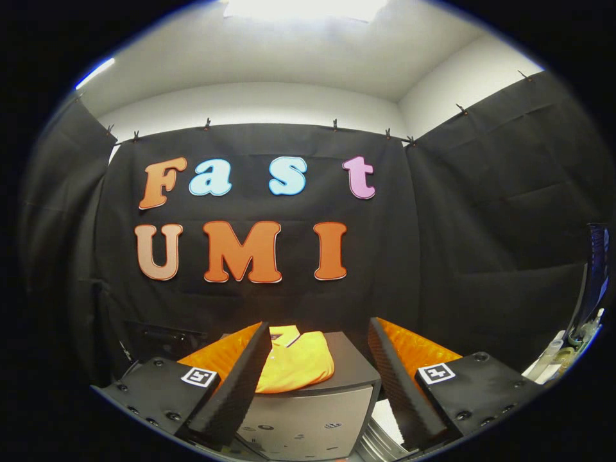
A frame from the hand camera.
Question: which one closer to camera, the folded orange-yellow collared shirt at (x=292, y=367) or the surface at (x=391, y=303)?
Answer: The folded orange-yellow collared shirt at (x=292, y=367) is nearer.

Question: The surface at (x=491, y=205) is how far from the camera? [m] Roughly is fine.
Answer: Looks like 0.68 m.

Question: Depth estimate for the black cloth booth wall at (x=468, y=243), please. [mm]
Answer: Around 812 mm.

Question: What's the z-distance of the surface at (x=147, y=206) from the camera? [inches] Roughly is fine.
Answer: That's 36 in.

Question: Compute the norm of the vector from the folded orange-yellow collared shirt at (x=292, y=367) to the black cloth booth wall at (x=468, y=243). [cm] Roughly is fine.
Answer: Just about 100 cm.

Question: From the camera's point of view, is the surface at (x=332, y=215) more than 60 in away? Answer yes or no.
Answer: No

